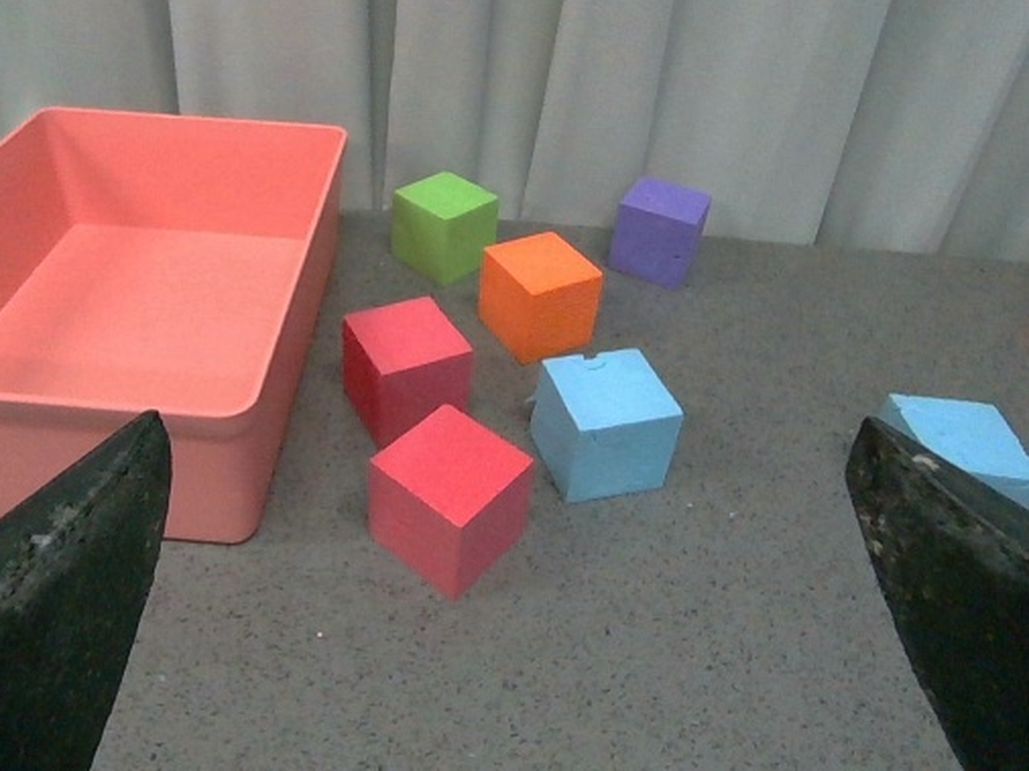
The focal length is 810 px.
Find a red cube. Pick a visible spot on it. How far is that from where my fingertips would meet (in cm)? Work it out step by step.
Where the fingertips would meet: at (509, 442), depth ≈ 10.2 cm
Red cube: at (450, 485), depth ≈ 38.9 cm
Ahead = object depth - fingertip depth = 38.9 - 10.2 = 28.7 cm
Right of the fingertips ≈ 0.1 cm
Down from the fingertips ≈ 7.3 cm
Straight-line distance = √(ahead² + right² + down²) = √(28.7² + 0.1² + 7.3²) = 29.6 cm
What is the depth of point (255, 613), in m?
0.392
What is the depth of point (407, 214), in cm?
64.4
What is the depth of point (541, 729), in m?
0.353
